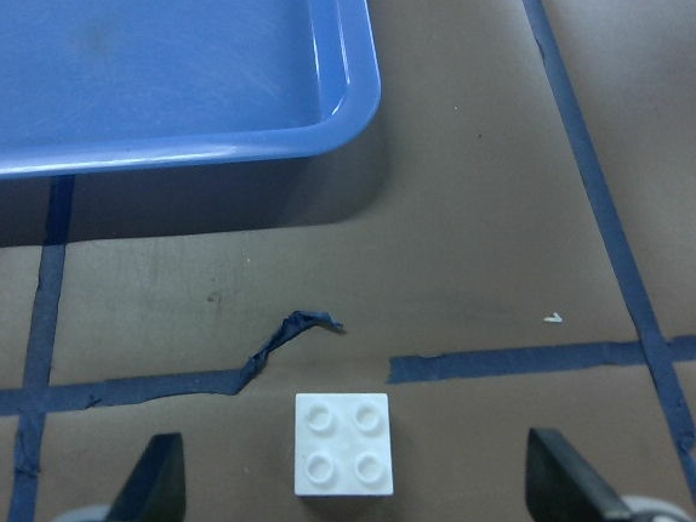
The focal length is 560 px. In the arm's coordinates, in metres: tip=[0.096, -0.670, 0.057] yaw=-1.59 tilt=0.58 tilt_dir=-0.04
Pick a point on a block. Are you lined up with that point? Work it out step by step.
Block: at (341, 429)
Going straight down, the gripper lands at: (348, 458)
Gap right in the picture ~ -0.002 m
Gap up in the picture ~ 0.010 m
Picture right, in the arm's axes = (cos(yaw), sin(yaw)) = (cos(-1.59), sin(-1.59)) = (-0.019, -1.000)
Picture up, in the arm's axes = (-sin(yaw), cos(yaw)) = (1.000, -0.019)
Move = gap right * picture right + gap up * picture up = -0.002 * (-0.019, -1.000) + 0.010 * (1.000, -0.019) = (0.010, 0.002) m
Target = tip + move = (0.096, -0.670) + (0.010, 0.002) = (0.106, -0.668) m
Distance to move = sqrt(0.010**2 + 0.002**2) = 0.010 m
Lined up (within 0.02 m)? 0.010 < 0.02, so yes
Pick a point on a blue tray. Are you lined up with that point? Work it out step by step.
Blue tray: at (69, 60)
Going straight down, the gripper lands at: (348, 458)
Gap right in the picture ~ -0.131 m
Gap up in the picture ~ 0.193 m
Picture right, in the arm's axes = (cos(yaw), sin(yaw)) = (cos(-1.59), sin(-1.59)) = (-0.019, -1.000)
Picture up, in the arm's axes = (-sin(yaw), cos(yaw)) = (1.000, -0.019)
Move = gap right * picture right + gap up * picture up = -0.131 * (-0.019, -1.000) + 0.193 * (1.000, -0.019) = (0.195, 0.127) m
Target = tip + move = (0.096, -0.670) + (0.195, 0.127) = (0.291, -0.543) m
Distance to move = sqrt(0.195**2 + 0.127**2) = 0.233 m
Lined up (within 0.02 m)? 0.233 >= 0.02, so no
